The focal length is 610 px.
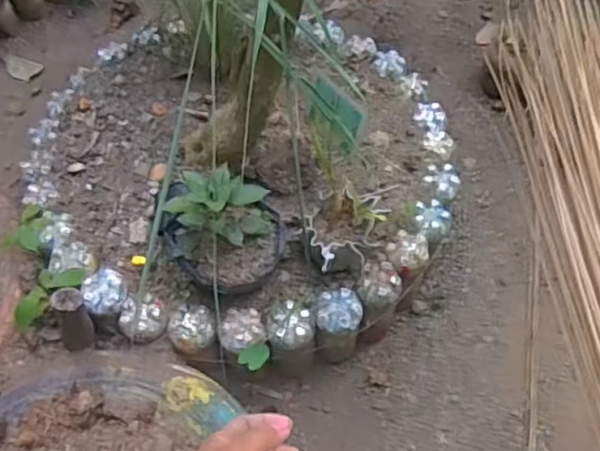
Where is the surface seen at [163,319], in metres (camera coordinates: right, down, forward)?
(-0.252, 0.173, 1.128)

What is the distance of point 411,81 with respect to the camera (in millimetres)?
1429

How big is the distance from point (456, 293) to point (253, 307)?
492 millimetres

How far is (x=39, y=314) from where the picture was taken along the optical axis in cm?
116.3

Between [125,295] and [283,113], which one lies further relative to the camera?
[283,113]

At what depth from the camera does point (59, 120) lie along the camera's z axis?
1377 mm

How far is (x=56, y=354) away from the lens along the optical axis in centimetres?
119.0

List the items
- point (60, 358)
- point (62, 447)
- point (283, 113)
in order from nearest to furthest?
point (62, 447) < point (60, 358) < point (283, 113)

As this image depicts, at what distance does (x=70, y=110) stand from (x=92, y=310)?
514 mm

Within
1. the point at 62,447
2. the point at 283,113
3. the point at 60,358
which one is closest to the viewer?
the point at 62,447

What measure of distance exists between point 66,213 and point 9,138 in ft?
1.836

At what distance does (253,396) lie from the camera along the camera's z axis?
1.212 meters

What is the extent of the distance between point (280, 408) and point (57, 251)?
0.539m

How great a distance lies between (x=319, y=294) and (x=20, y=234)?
2.035 ft

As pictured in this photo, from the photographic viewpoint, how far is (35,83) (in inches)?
68.95

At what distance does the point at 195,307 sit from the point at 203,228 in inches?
6.15

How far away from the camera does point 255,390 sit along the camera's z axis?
3.986ft

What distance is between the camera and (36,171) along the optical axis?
1299mm

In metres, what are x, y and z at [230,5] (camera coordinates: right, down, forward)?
(-0.133, -0.422, 1.172)

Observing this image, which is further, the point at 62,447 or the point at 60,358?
the point at 60,358

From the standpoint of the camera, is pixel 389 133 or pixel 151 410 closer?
pixel 151 410

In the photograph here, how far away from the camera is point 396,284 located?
3.822 feet

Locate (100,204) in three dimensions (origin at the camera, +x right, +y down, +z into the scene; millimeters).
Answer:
(-414, -45, 1268)
